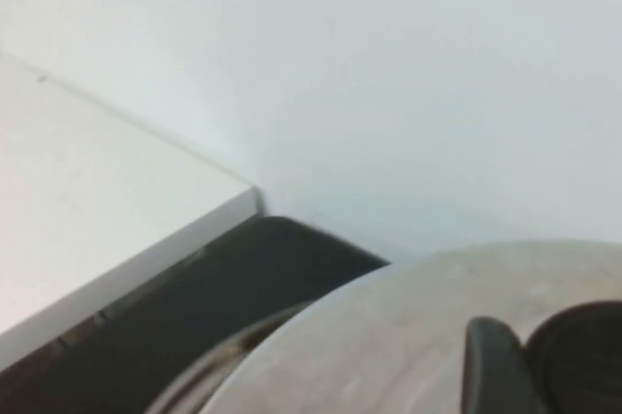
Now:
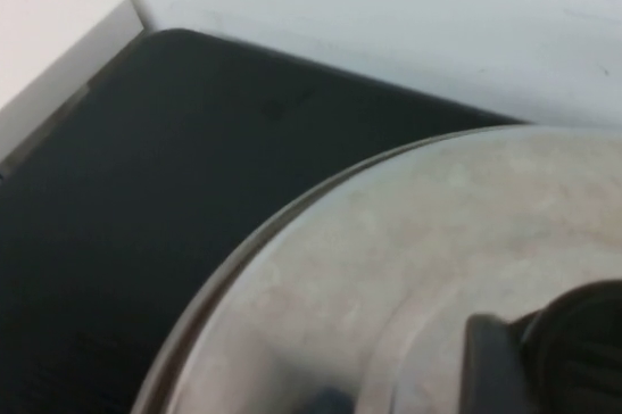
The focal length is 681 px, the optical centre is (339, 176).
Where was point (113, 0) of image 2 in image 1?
[240, 187]
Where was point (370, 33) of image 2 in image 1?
[423, 243]
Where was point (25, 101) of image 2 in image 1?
[158, 250]
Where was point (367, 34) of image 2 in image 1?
[421, 244]
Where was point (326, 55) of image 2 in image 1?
[389, 254]
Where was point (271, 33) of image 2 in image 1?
[349, 231]
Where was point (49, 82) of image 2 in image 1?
[178, 239]
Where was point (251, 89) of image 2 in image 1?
[325, 270]
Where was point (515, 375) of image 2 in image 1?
on the gripper
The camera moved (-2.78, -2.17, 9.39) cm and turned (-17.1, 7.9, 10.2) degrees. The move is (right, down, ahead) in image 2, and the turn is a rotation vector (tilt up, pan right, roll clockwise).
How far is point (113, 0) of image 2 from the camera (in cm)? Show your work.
In image 1: (240, 187)
Lens distortion: small
Corrected for the turn = (240, 187) rotated by (17.1, -7.9, -10.2) degrees = (121, 4)
Shift in x = 121 - 113 = 8 px, too small to triangulate
Depth ≈ 40.4 cm
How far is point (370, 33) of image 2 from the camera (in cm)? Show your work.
In image 1: (423, 243)
Lens distortion: small
Corrected for the turn = (423, 243) rotated by (17.1, -7.9, -10.2) degrees = (321, 31)
Shift in x = 321 - 370 = -49 px
Pixels from centre = 321 - 339 = -18 px
Depth = (focal length × move right - pixels from centre × move ahead) / shift = (681 × (-2.78) - (-18) × 9.39) / (-49) = (-1893.18 - (-169.02)) / (-49) = -1724.16 / (-49) = 35.2 cm
